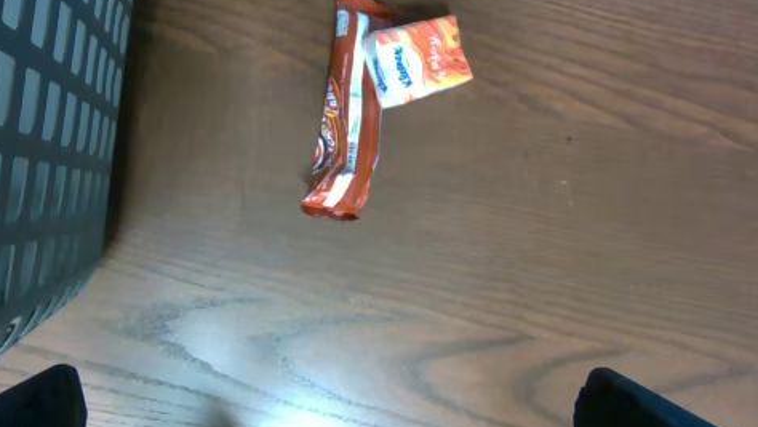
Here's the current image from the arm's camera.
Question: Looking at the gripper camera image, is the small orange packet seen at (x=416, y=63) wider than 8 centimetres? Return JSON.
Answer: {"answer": false}

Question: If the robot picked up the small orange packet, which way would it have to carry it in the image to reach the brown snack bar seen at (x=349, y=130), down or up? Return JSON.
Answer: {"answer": "down"}

